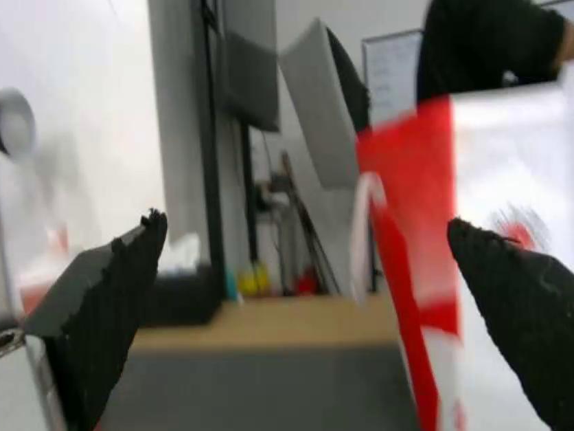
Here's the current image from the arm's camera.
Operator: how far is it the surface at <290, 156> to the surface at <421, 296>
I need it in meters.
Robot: 2.795 meters.
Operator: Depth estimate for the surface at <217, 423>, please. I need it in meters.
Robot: 0.461 meters.
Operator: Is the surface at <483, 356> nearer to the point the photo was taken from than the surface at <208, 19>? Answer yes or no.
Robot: Yes.
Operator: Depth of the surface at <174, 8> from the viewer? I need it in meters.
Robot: 1.011 meters.
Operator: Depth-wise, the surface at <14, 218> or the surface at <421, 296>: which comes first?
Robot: The surface at <421, 296>.
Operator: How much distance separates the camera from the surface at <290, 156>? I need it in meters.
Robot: 3.066 meters.
